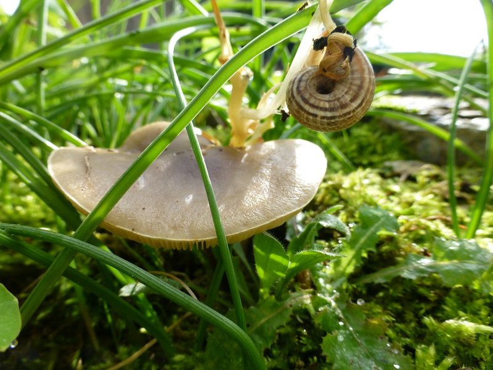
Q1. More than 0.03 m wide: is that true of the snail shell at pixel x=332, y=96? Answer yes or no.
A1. no

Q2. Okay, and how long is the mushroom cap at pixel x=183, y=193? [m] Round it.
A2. 0.05 m

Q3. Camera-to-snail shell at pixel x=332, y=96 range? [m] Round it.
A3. 0.07 m

